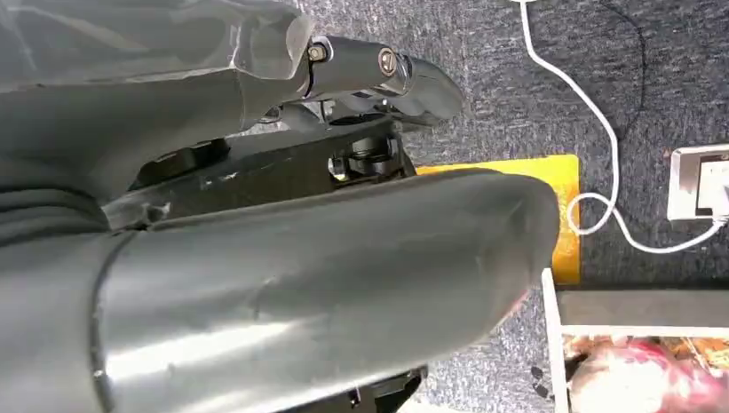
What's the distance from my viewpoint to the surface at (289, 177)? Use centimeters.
22.3 cm
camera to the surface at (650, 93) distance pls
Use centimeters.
51.1 cm
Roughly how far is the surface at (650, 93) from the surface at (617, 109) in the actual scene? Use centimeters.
4.2 cm
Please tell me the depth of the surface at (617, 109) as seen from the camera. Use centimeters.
53.2 cm
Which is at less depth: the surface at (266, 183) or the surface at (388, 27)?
the surface at (266, 183)
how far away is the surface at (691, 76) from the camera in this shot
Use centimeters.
48.9 cm
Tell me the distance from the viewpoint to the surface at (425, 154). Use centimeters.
66.3 cm
